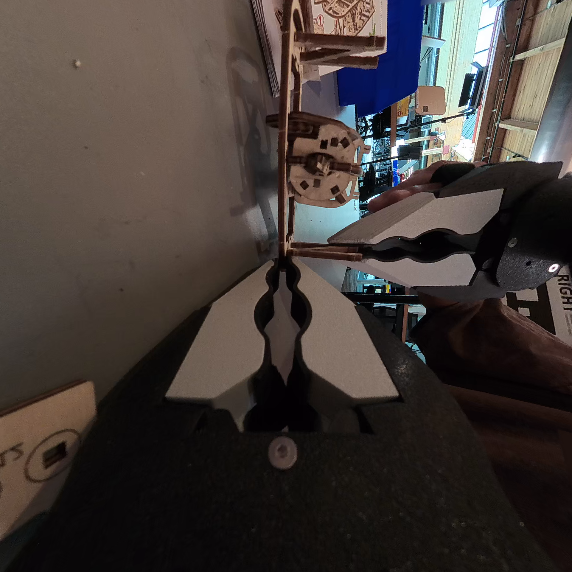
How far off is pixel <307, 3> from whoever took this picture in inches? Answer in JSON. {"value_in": 5.7}
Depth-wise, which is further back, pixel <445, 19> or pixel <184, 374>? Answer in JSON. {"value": "pixel <445, 19>"}
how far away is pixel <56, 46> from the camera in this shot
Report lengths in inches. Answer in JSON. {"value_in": 2.2}
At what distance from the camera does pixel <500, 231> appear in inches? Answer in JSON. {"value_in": 6.0}
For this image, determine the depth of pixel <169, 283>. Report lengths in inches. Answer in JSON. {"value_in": 3.3}
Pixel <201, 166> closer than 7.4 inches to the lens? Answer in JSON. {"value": true}
